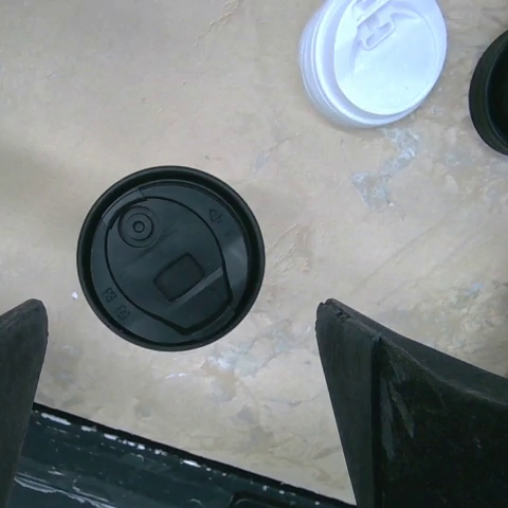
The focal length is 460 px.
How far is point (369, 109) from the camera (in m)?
0.286
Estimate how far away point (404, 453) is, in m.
0.090
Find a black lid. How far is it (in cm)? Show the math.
Location: (169, 240)
Edge pixels: (77, 258), (264, 258)
Apparent span = 264 - 77 = 187 px
Physical span ~ 8.6 cm
Depth = focal length * physical span / apparent span = 460 * 8.6 / 187 = 21.2 cm
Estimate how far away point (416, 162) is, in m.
0.320
